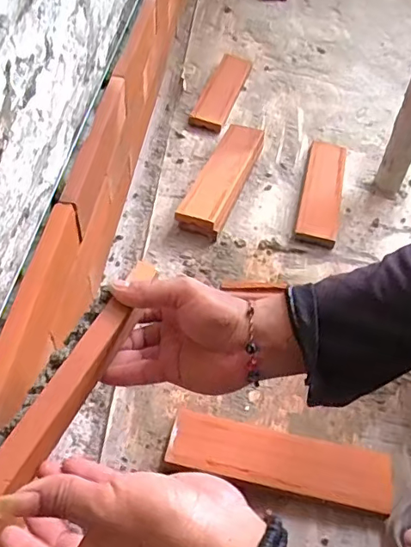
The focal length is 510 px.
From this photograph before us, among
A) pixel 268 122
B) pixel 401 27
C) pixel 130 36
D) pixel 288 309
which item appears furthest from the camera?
pixel 401 27

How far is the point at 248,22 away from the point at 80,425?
2.846 feet

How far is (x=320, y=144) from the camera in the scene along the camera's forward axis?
84.0 cm

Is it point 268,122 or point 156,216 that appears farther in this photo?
point 268,122

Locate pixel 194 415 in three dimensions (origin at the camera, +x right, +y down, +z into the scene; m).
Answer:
(-0.011, 0.150, 0.539)

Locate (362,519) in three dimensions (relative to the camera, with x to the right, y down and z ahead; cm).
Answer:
(15.6, 24.4, 50.7)

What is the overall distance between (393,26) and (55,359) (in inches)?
43.71

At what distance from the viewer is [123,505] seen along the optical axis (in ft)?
0.83

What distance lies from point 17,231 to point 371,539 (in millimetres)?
446

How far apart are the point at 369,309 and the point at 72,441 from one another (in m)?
0.36

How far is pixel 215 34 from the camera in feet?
3.42

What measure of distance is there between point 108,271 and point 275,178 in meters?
0.30

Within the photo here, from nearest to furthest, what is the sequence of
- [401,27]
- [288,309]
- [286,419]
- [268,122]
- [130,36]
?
[288,309] → [286,419] → [130,36] → [268,122] → [401,27]

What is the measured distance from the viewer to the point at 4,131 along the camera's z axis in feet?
1.30

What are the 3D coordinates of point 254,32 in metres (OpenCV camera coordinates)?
(0.098, -0.485, 1.026)

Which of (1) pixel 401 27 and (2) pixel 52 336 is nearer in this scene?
(2) pixel 52 336

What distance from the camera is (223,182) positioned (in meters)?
0.73

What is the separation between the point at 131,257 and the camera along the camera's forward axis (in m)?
0.70

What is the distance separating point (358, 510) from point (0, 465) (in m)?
0.36

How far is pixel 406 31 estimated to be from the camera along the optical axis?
3.696ft

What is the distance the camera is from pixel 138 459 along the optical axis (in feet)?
1.74

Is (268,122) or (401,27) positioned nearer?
(268,122)

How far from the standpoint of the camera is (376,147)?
87.8 centimetres
